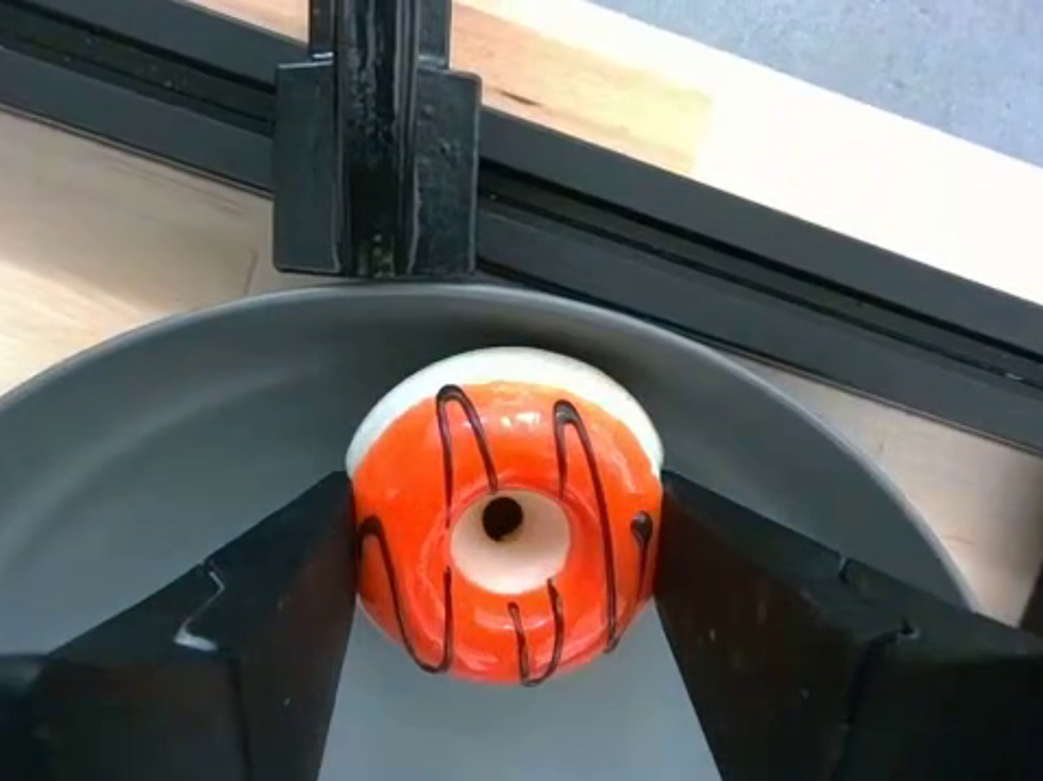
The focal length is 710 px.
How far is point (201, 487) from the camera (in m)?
0.113
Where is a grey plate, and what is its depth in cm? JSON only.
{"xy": [138, 454], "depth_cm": 10.9}
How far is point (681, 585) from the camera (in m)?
0.092
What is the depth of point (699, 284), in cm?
9.9
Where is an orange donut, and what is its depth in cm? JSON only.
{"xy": [502, 459], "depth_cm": 9.4}
